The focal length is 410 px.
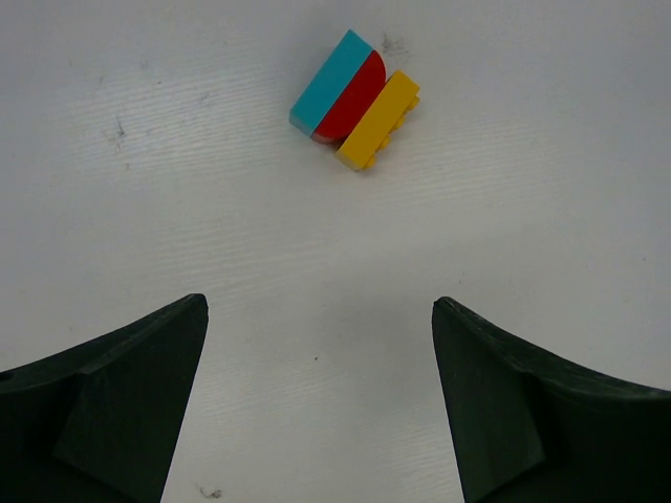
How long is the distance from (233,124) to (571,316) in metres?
0.297

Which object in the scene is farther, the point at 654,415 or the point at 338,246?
the point at 338,246

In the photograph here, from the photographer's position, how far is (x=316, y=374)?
0.307 m

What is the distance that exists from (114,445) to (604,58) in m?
0.376

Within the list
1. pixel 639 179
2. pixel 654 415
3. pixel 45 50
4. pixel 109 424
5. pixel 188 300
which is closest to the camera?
pixel 654 415

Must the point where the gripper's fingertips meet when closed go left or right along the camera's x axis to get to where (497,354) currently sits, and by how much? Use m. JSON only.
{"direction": "right", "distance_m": 0.043}

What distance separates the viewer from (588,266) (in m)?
0.321

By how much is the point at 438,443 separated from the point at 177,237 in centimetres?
25.7

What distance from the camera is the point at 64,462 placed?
7.2 cm

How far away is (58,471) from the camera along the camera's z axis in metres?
0.071

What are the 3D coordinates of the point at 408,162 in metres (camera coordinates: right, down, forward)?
(0.055, -0.068, 0.293)

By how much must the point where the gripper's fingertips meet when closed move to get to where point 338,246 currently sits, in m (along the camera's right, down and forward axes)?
(0.010, -0.025, 0.146)

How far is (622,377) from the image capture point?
0.339 meters

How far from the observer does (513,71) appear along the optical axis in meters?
0.292

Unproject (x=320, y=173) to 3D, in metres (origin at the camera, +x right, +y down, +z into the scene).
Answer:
(-0.008, -0.059, 0.287)

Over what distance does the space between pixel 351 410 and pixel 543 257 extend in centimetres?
19.0

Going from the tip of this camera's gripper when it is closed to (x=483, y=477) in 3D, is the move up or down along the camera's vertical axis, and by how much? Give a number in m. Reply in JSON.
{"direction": "down", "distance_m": 0.036}

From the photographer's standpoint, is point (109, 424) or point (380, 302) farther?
point (380, 302)

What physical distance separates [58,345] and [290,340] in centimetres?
16.2

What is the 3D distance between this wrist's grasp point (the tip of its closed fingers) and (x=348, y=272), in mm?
151

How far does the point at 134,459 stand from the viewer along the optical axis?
97 mm

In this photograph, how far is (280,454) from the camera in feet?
1.027

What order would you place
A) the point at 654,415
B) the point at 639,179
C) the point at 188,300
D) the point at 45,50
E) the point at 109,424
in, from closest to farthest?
the point at 654,415
the point at 109,424
the point at 188,300
the point at 45,50
the point at 639,179

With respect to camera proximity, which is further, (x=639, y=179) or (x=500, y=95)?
(x=639, y=179)

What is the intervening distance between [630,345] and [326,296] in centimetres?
25.8

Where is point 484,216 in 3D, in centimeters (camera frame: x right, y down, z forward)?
(11.5, -3.1, 30.5)

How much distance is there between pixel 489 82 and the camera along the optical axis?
0.291 m
